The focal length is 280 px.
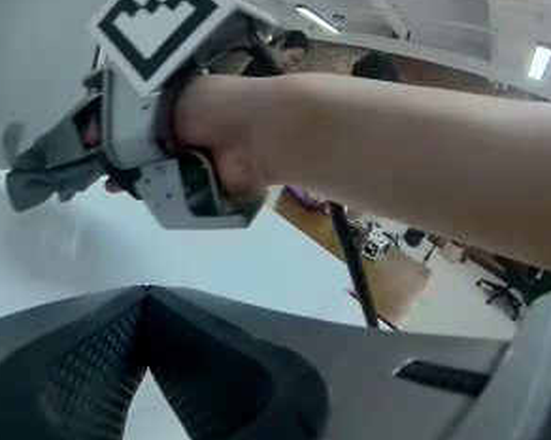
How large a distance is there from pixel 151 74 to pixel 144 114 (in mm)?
25

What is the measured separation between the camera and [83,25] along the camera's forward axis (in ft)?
1.343

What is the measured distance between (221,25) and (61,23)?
53.3cm

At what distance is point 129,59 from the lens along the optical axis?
0.130 metres

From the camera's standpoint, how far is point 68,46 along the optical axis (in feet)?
1.331

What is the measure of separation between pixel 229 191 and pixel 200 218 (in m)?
0.027

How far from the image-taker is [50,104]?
0.434m

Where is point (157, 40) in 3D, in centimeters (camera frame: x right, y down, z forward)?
(-6.0, -9.9, 12.8)

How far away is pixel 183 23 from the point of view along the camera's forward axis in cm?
12.6

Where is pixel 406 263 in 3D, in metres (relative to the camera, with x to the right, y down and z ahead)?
(0.539, 0.189, 1.276)

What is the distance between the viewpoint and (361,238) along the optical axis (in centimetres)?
117.2

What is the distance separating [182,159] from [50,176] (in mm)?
118

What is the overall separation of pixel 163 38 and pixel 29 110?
1.713 ft

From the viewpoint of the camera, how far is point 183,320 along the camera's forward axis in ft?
0.286

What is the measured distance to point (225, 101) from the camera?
0.159 m

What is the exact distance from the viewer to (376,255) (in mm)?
1154

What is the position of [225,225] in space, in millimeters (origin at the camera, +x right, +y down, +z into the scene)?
(-33, 4, 199)

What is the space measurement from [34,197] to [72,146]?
70 mm
